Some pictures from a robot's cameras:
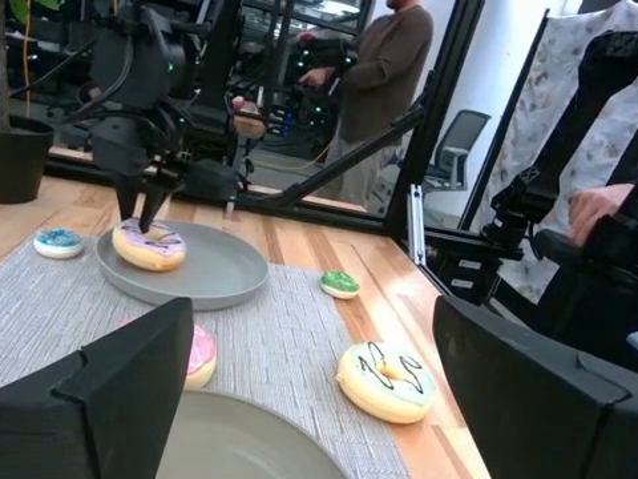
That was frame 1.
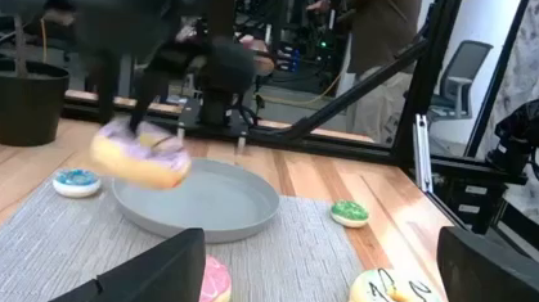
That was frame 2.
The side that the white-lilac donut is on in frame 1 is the left.
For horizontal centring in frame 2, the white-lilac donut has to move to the right.
